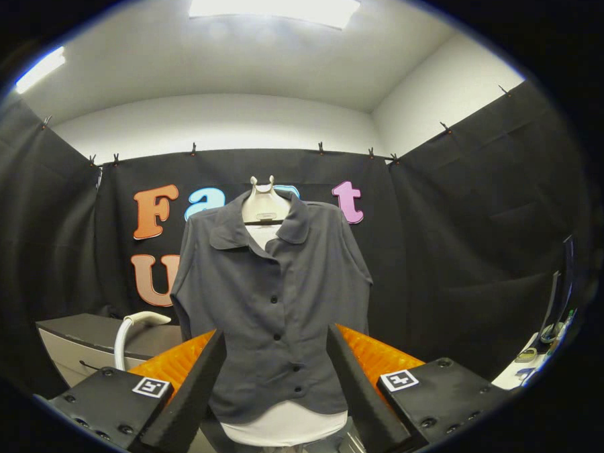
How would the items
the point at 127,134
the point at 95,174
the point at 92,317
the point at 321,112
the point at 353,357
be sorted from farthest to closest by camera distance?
the point at 321,112
the point at 127,134
the point at 95,174
the point at 92,317
the point at 353,357

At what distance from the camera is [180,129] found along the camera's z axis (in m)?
1.26

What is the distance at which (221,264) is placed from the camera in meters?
0.44

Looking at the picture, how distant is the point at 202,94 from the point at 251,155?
1.01m

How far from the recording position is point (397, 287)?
3.870 feet

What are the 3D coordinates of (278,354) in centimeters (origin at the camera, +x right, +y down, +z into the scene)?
(-4.1, 30.8, 39.0)

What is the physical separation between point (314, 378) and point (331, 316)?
0.18 m

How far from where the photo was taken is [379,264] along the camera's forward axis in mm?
1206

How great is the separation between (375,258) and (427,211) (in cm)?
47.6

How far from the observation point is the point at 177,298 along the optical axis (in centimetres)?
36.3

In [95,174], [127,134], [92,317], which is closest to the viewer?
[92,317]

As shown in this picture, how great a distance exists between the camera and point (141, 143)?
113.3cm

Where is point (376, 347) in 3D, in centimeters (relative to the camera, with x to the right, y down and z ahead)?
(4.6, 7.7, 10.3)

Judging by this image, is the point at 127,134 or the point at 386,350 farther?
the point at 127,134

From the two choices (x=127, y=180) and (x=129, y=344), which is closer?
(x=129, y=344)

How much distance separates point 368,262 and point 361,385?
119.2 cm

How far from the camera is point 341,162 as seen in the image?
138.5 cm

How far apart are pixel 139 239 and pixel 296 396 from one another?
111.5cm

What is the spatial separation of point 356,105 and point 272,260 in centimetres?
218.7

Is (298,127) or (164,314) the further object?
(298,127)

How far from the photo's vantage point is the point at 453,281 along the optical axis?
95.4cm

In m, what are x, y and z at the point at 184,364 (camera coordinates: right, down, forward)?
(-0.059, 0.083, 0.081)

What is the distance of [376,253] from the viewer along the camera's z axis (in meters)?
1.23
